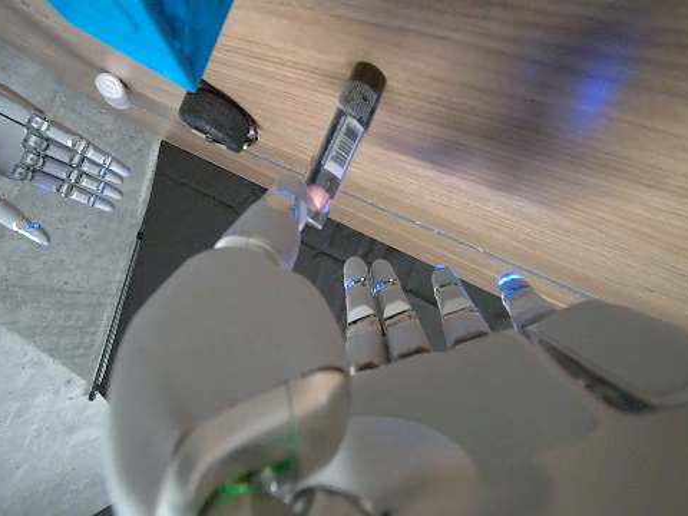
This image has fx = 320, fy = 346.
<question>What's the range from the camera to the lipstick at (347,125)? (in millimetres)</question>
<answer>154 mm</answer>
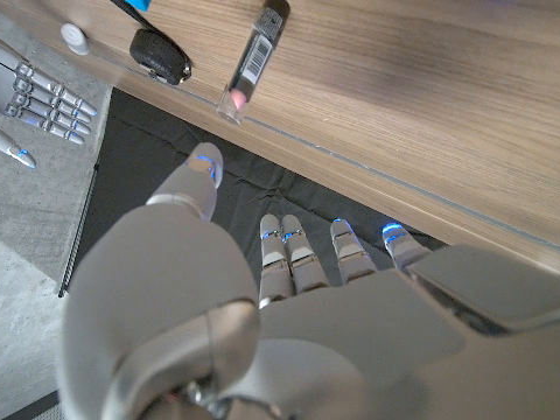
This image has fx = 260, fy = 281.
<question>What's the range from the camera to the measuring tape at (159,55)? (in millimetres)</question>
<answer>291 mm</answer>
